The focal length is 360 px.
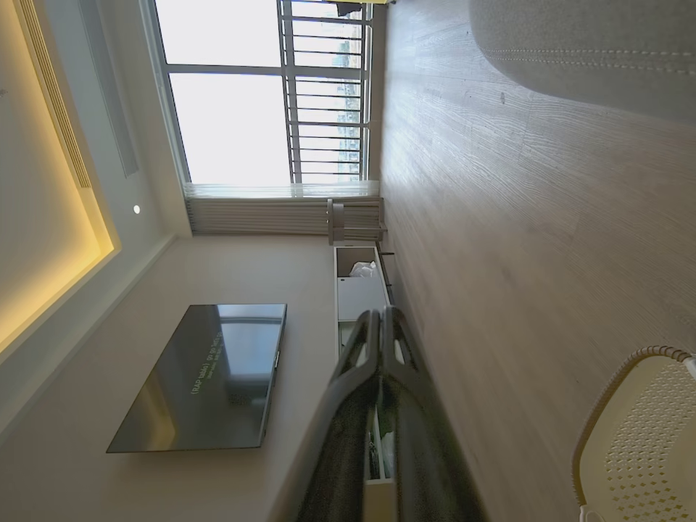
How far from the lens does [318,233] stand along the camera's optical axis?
3.713 m

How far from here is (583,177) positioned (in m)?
0.649

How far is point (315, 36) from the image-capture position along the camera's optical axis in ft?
10.424

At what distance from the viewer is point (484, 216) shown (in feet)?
3.648

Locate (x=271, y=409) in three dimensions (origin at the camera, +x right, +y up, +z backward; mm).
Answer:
(-407, -795, -1954)

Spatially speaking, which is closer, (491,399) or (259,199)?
(491,399)

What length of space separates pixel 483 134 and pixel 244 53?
2918 millimetres

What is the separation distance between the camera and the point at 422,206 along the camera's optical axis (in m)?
1.909

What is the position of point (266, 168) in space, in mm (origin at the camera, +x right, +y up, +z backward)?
(-833, 953, -3752)

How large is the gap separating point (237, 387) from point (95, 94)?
2.498 meters

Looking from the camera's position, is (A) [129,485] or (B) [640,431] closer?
(B) [640,431]

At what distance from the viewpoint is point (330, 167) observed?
12.348 ft

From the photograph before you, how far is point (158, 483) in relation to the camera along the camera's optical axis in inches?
65.39

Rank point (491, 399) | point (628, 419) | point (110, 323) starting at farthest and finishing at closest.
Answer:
point (110, 323) > point (491, 399) > point (628, 419)

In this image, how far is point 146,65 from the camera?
3.047m

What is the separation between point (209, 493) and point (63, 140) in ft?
8.474

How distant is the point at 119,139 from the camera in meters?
3.125

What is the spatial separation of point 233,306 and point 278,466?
49.82 inches

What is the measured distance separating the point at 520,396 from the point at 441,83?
1.281 m

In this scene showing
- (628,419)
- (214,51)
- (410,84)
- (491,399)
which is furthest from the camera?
(214,51)

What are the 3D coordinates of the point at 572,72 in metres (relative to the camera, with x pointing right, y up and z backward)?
(0.163, 0.138, -0.244)

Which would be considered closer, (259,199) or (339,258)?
(339,258)

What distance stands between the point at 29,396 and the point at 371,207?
2694mm
